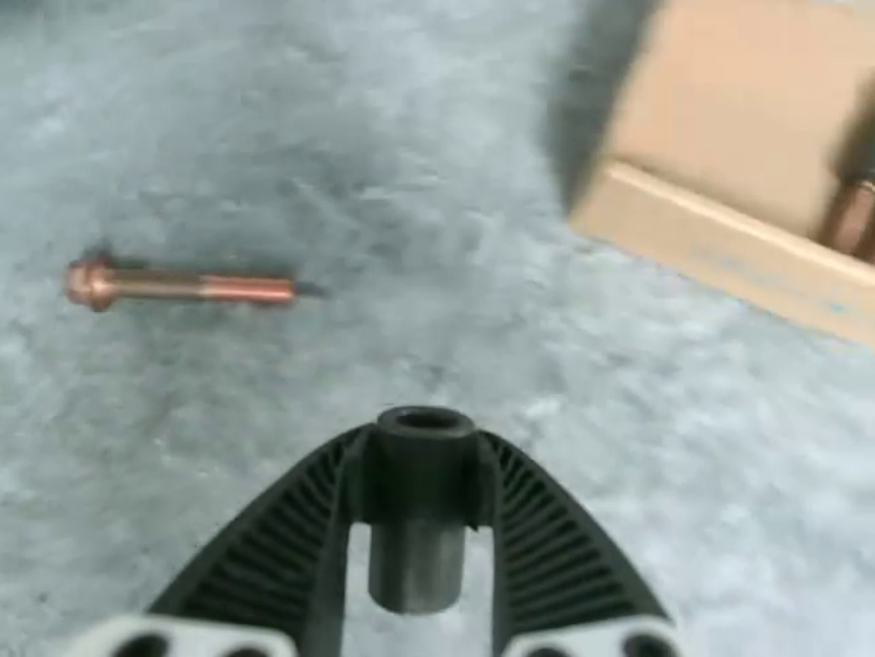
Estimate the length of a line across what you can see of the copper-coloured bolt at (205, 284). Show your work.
Real size ≈ 7.5 cm
Edge pixels: (66, 284), (291, 284)
Size in the image = 291 - 66 = 225 px
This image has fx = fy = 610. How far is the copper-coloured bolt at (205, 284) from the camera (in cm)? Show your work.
Distance from the camera = focal length × real size / size in the image = 610 × 7.5 / 225 = 20.3 cm
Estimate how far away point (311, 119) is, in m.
0.232
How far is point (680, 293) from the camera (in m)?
0.227
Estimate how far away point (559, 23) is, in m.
0.244
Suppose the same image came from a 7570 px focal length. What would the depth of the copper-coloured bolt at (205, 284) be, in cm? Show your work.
Distance from the camera = focal length × real size / size in the image = 7570 × 7.5 / 225 = 252.3 cm
